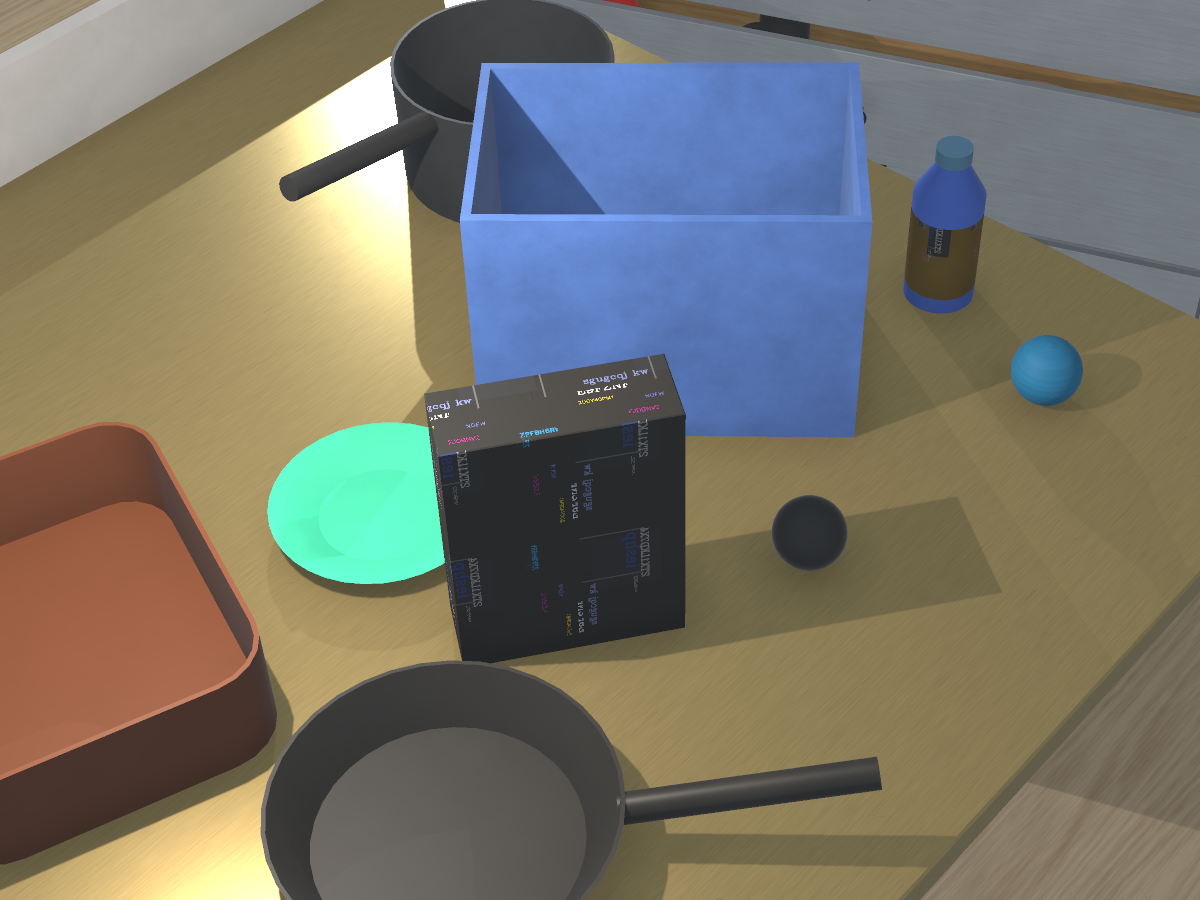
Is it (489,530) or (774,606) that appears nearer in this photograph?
(489,530)

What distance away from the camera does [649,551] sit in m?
1.434

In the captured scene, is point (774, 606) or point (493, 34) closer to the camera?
point (774, 606)

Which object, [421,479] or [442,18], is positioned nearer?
[421,479]

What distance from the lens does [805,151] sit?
1676 millimetres

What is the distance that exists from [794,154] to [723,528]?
12.90 inches

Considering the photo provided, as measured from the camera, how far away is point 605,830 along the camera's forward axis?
134.6 centimetres

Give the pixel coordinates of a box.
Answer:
(562, 507)

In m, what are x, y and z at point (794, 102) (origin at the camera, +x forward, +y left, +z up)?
(1.642, -0.156, 0.279)

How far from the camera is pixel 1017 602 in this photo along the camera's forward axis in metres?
1.511

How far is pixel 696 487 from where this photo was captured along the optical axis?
5.257ft

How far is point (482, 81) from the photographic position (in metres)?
1.617

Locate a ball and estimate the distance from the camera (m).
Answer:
(809, 533), 1.498 m

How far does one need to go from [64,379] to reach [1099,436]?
0.851 meters

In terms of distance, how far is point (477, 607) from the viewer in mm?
1437

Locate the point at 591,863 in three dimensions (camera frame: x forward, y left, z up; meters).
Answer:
(1.339, 0.006, -0.271)

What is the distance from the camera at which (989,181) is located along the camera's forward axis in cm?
249.2

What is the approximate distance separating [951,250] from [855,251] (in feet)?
0.707

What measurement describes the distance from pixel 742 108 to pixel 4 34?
243.2cm
